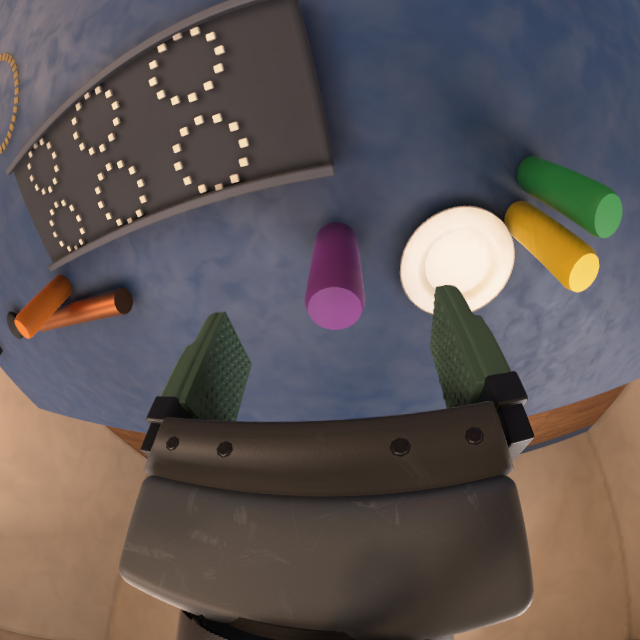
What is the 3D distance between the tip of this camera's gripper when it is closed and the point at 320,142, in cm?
12.0

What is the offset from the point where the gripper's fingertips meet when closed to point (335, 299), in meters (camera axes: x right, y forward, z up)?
(0.002, 0.016, 0.016)

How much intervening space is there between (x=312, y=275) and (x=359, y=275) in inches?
1.07

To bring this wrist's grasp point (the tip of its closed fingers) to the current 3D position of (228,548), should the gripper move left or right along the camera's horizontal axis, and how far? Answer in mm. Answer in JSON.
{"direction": "left", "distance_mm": 25}

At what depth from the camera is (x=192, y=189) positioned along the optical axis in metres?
0.17

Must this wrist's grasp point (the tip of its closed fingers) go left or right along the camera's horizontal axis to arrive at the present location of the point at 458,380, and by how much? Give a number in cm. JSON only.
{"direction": "right", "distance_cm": 4.3}

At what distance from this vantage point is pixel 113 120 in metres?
0.13

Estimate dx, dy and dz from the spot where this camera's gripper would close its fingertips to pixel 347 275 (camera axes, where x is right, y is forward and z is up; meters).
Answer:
(0.009, 0.017, 0.029)

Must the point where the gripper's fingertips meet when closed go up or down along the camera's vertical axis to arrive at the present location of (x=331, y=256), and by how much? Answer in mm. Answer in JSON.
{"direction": "up", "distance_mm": 43}

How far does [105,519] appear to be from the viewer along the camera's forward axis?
81.11 inches

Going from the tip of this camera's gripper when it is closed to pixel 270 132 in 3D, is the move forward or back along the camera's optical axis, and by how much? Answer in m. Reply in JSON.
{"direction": "forward", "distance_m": 0.019}

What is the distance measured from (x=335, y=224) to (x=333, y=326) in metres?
0.09

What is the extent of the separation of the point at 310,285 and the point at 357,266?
0.03 meters

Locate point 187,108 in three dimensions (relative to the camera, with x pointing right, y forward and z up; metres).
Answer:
(-0.089, 0.135, 0.142)

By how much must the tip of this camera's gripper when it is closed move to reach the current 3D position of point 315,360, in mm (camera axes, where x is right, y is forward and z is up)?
(-11, 185, -41)

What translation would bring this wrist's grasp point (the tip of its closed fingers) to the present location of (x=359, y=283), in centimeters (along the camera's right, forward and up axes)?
(1.6, 2.1, 2.5)

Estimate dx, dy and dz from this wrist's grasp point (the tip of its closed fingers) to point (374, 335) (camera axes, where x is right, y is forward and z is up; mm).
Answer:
(51, 155, -11)

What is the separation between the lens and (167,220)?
213 millimetres

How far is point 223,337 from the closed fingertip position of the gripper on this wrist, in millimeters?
51

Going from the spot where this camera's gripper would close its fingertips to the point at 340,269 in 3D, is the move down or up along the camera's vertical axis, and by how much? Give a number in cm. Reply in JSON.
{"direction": "up", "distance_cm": 3.2}
